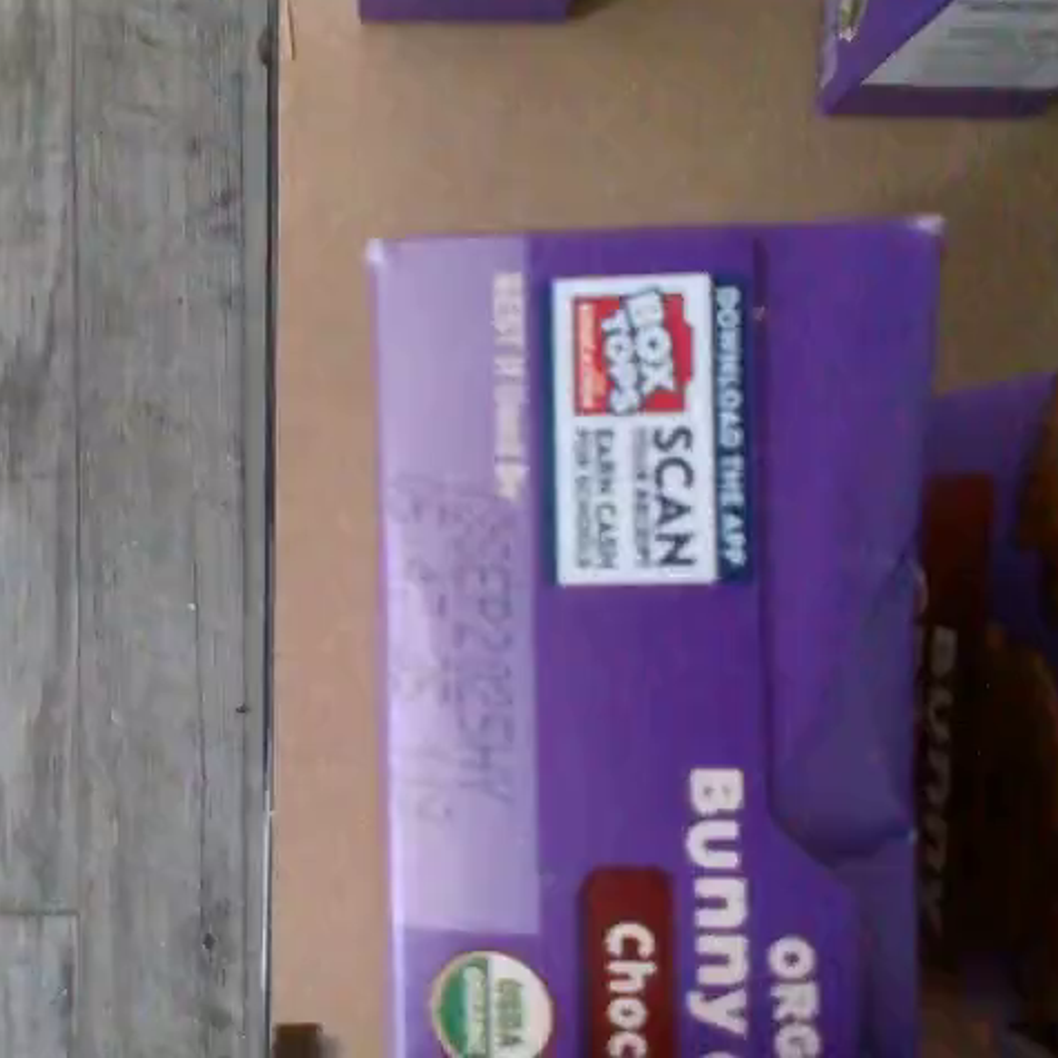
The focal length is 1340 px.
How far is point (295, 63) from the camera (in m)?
0.309
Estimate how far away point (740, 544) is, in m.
0.106
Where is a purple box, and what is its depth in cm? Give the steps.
Pixel: (651, 433)
Edges: (384, 639), (912, 639)
Apparent size = 912 − 384 = 528 px
Real size ≈ 4.2 cm
Distance from the camera = focal length × real size / apparent size = 1340 × 4.2 / 528 = 10.7 cm
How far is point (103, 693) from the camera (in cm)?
38.2
